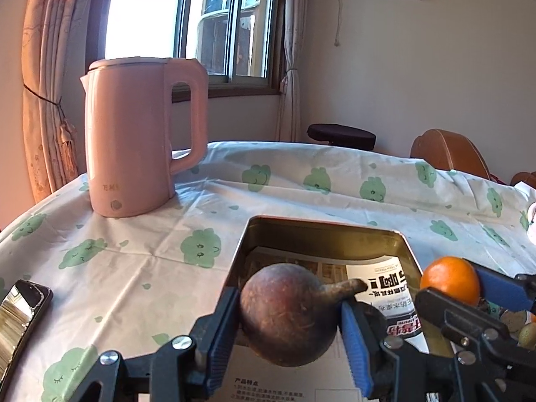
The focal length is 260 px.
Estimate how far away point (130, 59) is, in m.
0.212
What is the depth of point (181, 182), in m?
0.393
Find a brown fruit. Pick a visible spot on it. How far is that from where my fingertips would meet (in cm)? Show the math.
Where the fingertips would meet: at (287, 295), depth ≈ 13.1 cm
Brown fruit: at (289, 313), depth ≈ 9.5 cm
Forward = object depth - fingertip depth = 9.5 - 13.1 = -3.6 cm
Right of the fingertips ≈ 0.1 cm
Down from the fingertips ≈ -0.2 cm
Total distance = √(forward² + right² + down²) = √((-3.6)² + 0.1² + (-0.2)²) = 3.6 cm
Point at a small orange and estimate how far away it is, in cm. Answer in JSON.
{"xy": [451, 275], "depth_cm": 10.9}
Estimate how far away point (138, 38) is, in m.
0.809
